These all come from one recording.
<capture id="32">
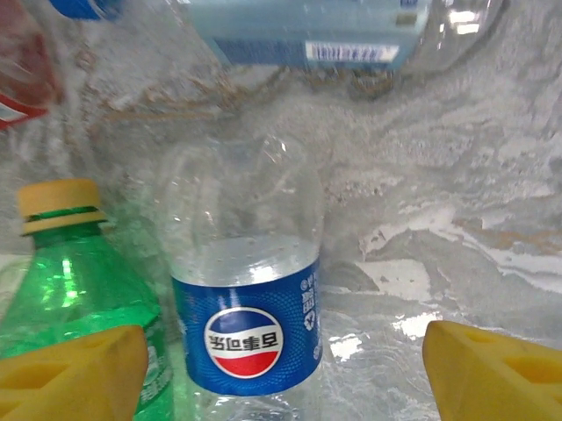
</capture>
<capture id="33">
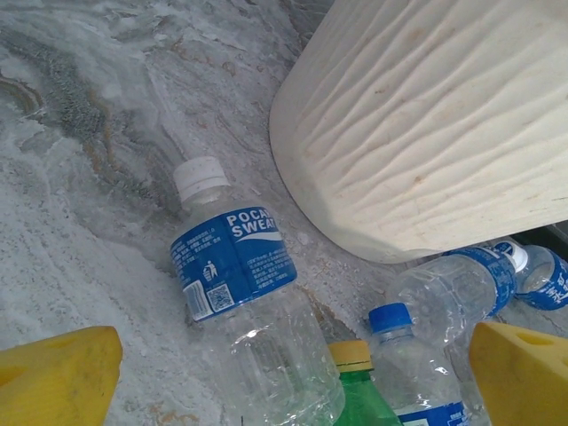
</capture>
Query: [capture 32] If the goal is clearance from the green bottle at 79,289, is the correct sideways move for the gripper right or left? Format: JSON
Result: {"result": "right"}
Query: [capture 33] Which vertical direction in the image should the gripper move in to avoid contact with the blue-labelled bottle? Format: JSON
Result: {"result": "up"}
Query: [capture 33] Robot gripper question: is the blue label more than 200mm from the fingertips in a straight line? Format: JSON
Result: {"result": false}
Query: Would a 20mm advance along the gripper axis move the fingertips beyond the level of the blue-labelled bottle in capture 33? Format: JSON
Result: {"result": false}
